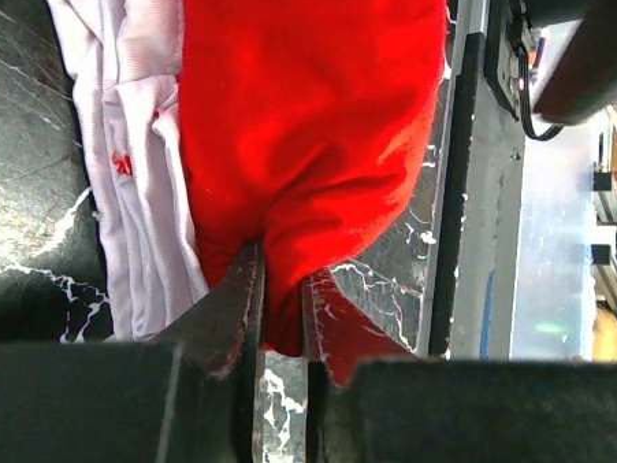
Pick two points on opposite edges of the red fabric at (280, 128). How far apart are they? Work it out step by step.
True size ≈ 5.8 cm
Edge pixels: (180, 116), (426, 146)
Apparent size = √((426 − 180)² + (146 − 116)²) = 248 px
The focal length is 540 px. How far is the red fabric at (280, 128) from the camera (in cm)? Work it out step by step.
Distance = focal length × true size ÷ apparent size = 540 × 5.8 ÷ 248 = 12.6 cm
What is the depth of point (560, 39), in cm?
56.4
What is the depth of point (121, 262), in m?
0.138
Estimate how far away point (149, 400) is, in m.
0.039
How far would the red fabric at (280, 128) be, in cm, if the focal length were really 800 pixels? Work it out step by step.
Distance = focal length × true size ÷ apparent size = 800 × 5.8 ÷ 248 = 18.7 cm
